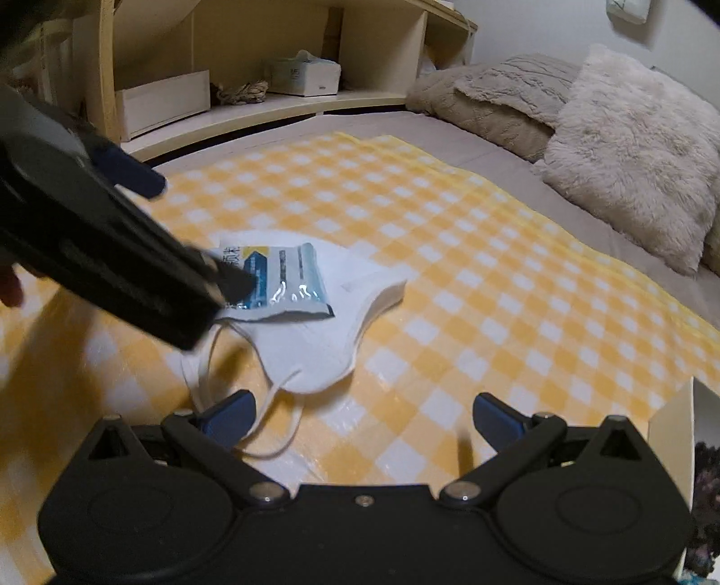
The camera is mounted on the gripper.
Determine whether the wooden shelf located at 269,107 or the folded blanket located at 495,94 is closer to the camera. I'd say the wooden shelf.
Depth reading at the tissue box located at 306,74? About 51.9 cm.
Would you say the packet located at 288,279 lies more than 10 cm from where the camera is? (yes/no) Yes
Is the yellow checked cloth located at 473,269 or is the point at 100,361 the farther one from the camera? I think the yellow checked cloth located at 473,269.
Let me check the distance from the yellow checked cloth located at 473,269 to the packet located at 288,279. Best guess: 15.5 cm.
